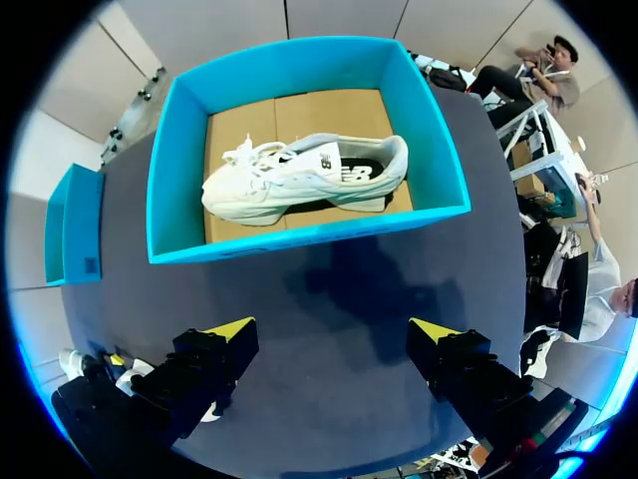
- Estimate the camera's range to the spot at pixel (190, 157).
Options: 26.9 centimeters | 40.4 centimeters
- 26.9 centimeters
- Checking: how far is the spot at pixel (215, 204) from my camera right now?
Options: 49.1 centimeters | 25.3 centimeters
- 25.3 centimeters
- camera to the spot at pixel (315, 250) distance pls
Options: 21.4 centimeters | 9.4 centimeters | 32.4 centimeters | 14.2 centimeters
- 32.4 centimeters
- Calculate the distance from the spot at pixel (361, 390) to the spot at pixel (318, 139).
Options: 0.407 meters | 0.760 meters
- 0.407 meters
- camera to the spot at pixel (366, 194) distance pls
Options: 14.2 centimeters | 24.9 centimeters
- 24.9 centimeters
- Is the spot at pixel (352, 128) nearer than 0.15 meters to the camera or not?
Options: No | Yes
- No
